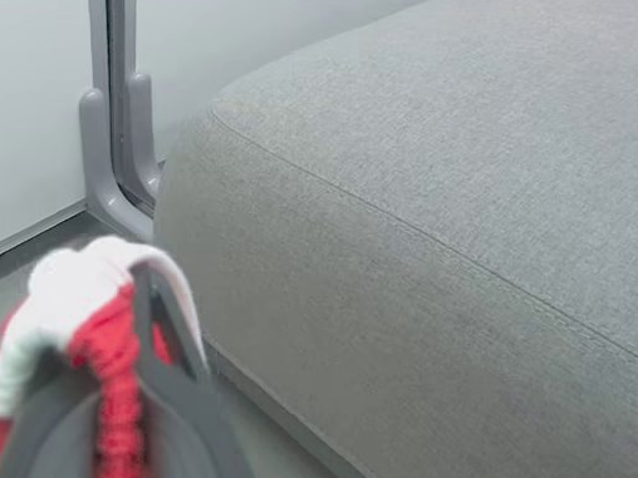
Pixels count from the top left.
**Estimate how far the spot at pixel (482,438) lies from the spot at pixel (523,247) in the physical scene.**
about 4.9 in

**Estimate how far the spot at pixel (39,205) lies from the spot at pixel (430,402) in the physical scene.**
about 21.7 in

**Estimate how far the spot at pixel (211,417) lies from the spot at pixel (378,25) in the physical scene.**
about 26.6 in

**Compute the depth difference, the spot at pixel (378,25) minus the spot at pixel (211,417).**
about 24.6 in

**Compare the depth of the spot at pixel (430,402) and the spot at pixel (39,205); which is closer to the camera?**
the spot at pixel (430,402)

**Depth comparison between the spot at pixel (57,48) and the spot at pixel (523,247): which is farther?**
the spot at pixel (57,48)

